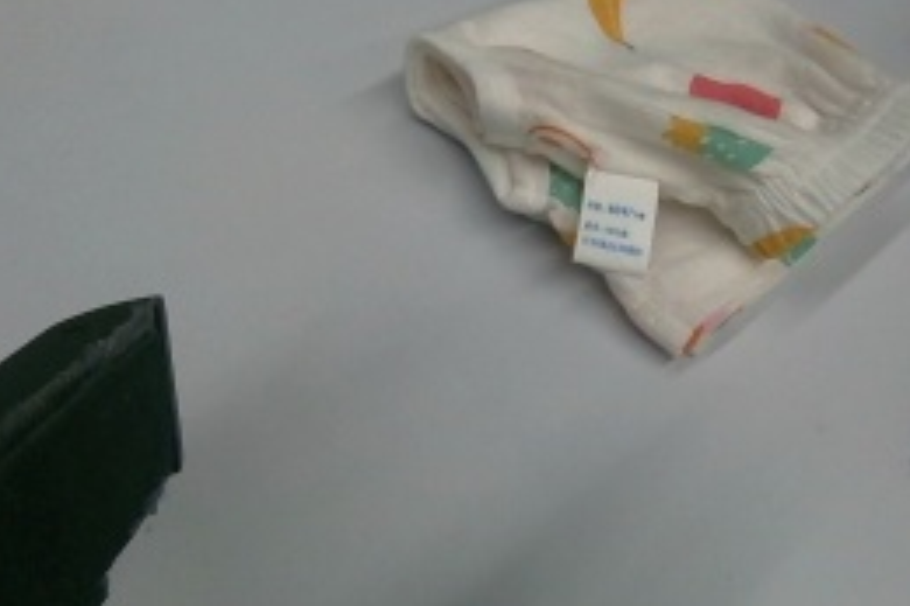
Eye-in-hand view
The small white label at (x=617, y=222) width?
2.1 centimeters
